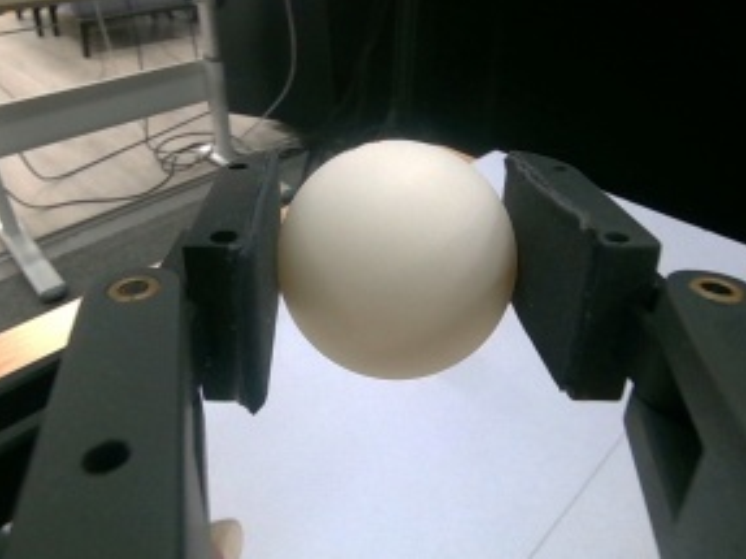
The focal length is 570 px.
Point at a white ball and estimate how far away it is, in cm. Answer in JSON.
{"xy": [396, 232], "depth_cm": 10.0}
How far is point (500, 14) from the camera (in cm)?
140.6
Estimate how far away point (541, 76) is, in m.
1.38
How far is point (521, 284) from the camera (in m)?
0.11
